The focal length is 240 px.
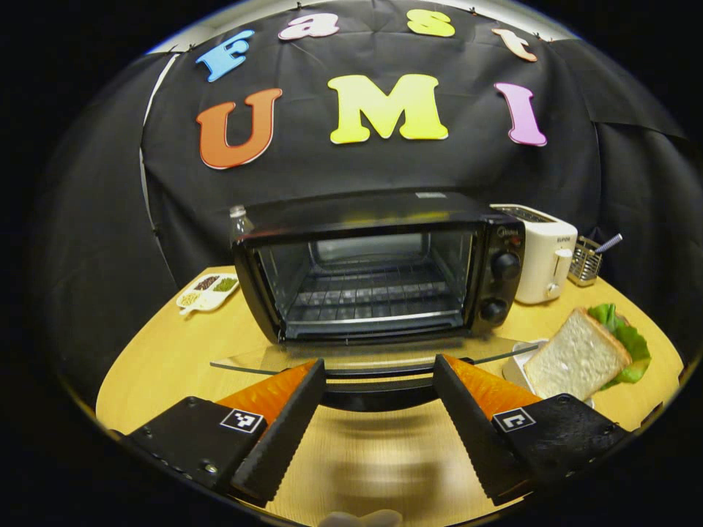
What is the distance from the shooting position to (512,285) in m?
0.22

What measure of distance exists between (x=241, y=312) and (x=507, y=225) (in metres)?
0.45

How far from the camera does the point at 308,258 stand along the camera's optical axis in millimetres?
421

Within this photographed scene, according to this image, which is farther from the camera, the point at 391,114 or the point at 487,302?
the point at 391,114

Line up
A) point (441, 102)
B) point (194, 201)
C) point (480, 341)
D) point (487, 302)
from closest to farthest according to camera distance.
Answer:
point (487, 302) → point (480, 341) → point (441, 102) → point (194, 201)

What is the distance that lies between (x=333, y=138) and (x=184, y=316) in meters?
0.60

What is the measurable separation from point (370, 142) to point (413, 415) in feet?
2.11

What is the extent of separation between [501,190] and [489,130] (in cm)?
21.2

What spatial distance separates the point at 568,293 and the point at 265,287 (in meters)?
0.52

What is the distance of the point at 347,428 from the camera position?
18.5 cm

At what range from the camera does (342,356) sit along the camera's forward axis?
0.952 ft

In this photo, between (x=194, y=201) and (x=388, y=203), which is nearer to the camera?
(x=388, y=203)

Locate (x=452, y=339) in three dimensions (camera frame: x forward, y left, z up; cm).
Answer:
(28.3, -13.6, -12.0)

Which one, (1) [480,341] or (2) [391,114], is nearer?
(1) [480,341]

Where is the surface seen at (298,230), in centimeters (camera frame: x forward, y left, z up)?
(22.1, 5.2, 3.6)

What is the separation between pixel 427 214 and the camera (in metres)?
0.23

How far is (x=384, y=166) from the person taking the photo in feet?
1.82

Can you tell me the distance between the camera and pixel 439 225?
20.7cm

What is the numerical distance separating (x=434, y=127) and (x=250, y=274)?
603 mm

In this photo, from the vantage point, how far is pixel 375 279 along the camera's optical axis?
381 millimetres

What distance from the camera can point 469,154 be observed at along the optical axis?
517 millimetres

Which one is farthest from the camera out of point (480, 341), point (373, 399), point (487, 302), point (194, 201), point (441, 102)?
point (194, 201)

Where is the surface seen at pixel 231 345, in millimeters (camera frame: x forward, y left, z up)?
(321, 198, -147)
